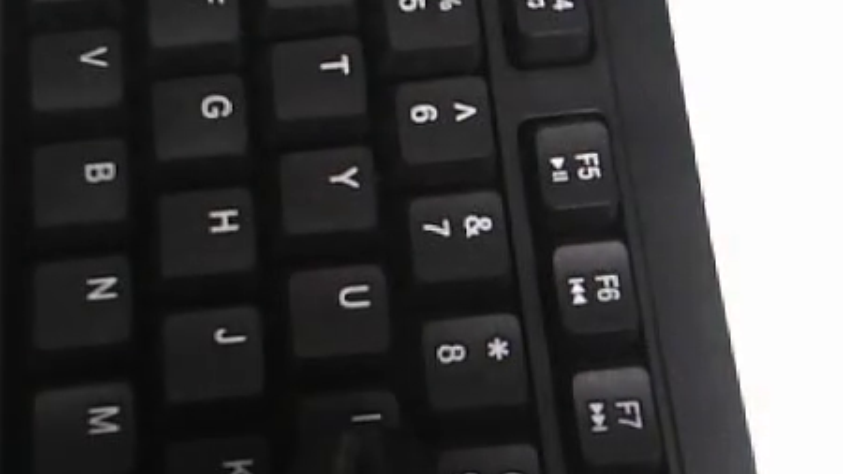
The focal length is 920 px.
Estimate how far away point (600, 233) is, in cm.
14.1
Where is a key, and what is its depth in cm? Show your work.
Position in the image: (81, 422)
Edges: (34, 439), (134, 428)
Apparent size = √((134 - 34)² + (439 - 428)²) = 101 px
True size ≈ 1.4 cm
Depth = focal length × true size / apparent size = 920 × 1.4 / 101 = 12.8 cm
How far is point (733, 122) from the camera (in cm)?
16.3
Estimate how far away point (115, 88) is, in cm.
14.7
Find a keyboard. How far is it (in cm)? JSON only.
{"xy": [190, 173], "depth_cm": 14.4}
